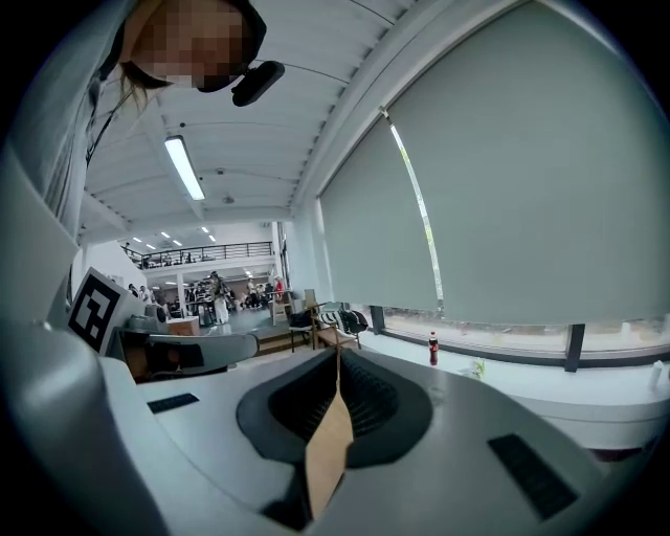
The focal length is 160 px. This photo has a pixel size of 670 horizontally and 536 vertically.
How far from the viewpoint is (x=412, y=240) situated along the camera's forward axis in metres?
1.201

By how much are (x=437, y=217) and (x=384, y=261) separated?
25.69 inches

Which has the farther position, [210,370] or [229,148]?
[229,148]

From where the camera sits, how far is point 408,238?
1235mm

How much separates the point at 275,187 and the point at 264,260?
3131 millimetres

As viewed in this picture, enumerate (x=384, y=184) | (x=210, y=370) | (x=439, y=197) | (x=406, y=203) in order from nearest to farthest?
(x=210, y=370) < (x=439, y=197) < (x=406, y=203) < (x=384, y=184)

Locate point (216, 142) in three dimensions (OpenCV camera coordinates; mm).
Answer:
(-1564, -1621, 1392)

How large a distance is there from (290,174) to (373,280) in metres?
2.290

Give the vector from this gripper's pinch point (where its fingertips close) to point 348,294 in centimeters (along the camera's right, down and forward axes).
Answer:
(14.0, 30.1, 210.4)

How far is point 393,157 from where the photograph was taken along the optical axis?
1.235 metres

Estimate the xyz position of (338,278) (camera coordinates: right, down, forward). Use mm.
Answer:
(0, 145, 2419)

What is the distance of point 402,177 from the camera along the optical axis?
1.192 meters

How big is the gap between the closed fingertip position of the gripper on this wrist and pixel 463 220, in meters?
1.136

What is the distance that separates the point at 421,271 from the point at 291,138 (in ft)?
7.424

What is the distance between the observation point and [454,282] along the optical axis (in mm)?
925

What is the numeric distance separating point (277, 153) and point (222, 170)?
926mm

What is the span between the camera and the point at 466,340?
976mm

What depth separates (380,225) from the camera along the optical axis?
4.962ft

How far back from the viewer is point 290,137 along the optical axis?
1707 millimetres

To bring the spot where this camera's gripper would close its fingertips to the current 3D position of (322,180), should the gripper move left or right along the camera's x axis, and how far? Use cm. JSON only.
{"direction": "left", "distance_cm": 23.9}

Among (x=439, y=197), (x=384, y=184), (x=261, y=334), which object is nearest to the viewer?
(x=439, y=197)

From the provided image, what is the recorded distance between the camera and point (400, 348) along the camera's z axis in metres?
1.337

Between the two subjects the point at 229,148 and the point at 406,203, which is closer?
the point at 406,203

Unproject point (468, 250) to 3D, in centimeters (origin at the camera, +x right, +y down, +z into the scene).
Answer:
(81.2, -11.8, 82.7)

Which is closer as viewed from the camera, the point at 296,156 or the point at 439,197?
the point at 439,197

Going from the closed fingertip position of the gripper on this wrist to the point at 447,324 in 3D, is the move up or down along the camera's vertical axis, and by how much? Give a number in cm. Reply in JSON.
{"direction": "down", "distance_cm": 40.2}

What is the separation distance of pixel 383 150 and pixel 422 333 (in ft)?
5.981
